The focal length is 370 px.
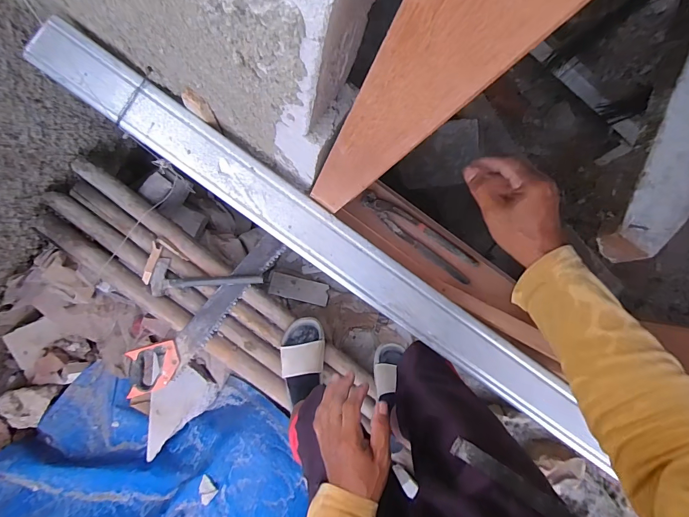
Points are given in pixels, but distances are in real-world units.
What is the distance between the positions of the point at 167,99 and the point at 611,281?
4.757 ft

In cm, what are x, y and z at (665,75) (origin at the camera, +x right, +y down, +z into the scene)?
(45.3, -26.2, 52.9)

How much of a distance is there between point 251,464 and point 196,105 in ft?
3.444

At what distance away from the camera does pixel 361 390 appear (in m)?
0.456

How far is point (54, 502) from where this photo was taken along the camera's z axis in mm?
1135

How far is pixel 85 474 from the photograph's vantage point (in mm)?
1146

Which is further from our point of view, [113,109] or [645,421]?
[113,109]

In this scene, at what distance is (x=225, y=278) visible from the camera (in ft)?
3.012

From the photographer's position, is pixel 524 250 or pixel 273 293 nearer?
pixel 524 250

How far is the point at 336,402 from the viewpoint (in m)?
0.452

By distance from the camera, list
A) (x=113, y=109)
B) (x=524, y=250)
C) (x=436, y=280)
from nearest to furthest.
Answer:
(x=524, y=250) < (x=113, y=109) < (x=436, y=280)

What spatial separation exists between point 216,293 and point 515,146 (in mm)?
1088

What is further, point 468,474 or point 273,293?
point 273,293

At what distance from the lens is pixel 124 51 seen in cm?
43.4

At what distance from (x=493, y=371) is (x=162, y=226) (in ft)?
2.609

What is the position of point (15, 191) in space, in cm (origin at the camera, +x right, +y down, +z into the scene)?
(-71.8, -14.8, 76.2)

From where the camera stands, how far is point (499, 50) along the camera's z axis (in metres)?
0.125

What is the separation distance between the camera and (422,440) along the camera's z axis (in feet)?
1.884

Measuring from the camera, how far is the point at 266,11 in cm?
18.7

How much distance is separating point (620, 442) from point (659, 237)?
25.5 cm

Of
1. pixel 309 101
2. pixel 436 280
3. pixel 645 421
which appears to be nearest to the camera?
pixel 309 101

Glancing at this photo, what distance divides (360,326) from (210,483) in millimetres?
628

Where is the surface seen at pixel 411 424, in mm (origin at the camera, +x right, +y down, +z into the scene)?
(105, 263, 614)
